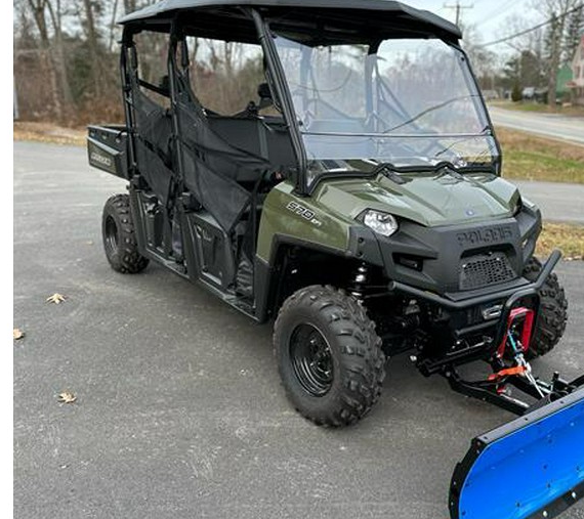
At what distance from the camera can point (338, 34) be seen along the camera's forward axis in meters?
4.12

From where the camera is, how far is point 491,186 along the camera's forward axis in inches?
146

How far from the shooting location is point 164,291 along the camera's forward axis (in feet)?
18.9

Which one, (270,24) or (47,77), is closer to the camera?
(270,24)

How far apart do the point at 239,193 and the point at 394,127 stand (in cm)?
109

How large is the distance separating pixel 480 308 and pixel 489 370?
118 cm

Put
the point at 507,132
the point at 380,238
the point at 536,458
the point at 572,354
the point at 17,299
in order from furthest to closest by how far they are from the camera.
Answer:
the point at 507,132 > the point at 17,299 > the point at 572,354 > the point at 380,238 > the point at 536,458

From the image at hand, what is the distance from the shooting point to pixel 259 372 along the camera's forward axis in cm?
409

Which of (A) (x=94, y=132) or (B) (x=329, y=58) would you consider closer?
(B) (x=329, y=58)

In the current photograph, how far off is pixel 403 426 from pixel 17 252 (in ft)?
17.2

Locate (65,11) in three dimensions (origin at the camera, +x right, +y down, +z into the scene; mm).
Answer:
(-9488, -10381, 26894)

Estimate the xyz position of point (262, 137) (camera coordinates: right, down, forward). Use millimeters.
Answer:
(-242, -1019, 5265)

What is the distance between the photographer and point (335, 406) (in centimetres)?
322

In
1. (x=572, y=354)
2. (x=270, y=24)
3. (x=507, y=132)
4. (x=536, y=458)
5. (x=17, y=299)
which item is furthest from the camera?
(x=507, y=132)

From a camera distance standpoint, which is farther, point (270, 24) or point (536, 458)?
point (270, 24)

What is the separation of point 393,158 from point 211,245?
145 centimetres

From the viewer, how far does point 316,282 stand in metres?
3.95

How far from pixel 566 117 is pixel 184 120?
44.8 meters

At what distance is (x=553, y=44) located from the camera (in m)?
52.4

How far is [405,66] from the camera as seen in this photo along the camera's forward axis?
4.19 m

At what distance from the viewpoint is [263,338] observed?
464 cm

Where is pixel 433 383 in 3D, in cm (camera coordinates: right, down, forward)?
(91, 79, 394)

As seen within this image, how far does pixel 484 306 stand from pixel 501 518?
1.09 metres
